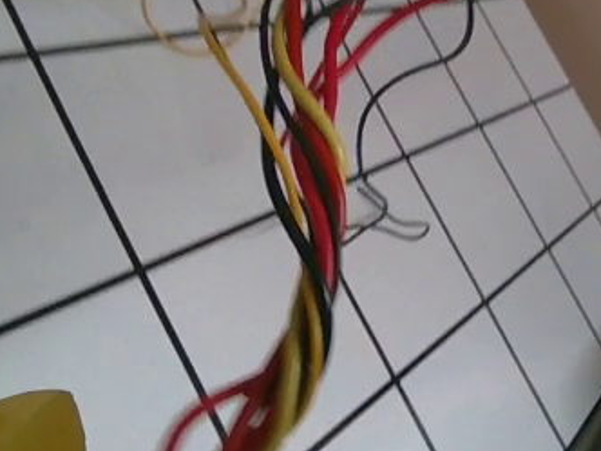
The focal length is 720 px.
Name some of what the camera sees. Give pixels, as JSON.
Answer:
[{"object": "twisted cables", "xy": [305, 274]}]

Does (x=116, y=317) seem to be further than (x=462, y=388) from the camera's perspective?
No

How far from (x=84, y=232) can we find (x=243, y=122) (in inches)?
4.25

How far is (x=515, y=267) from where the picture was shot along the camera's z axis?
0.465 m

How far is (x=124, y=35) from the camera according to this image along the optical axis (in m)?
0.332

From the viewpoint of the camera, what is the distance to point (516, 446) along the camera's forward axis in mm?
398

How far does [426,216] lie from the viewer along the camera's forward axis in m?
0.426

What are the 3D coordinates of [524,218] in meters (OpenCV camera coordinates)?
(0.158, -0.005, 0.495)

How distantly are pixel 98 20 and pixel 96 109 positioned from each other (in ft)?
0.155

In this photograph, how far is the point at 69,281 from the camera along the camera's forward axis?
0.900 feet

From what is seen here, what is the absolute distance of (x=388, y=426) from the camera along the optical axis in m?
0.346

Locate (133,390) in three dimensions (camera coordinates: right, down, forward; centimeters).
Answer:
(-6.1, 6.0, 27.5)

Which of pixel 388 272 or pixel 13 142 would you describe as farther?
pixel 388 272

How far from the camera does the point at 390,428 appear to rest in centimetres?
34.5

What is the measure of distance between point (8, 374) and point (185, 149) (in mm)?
125

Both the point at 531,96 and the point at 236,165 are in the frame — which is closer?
the point at 236,165

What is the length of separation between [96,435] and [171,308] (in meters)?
0.057

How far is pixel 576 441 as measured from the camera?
437 millimetres
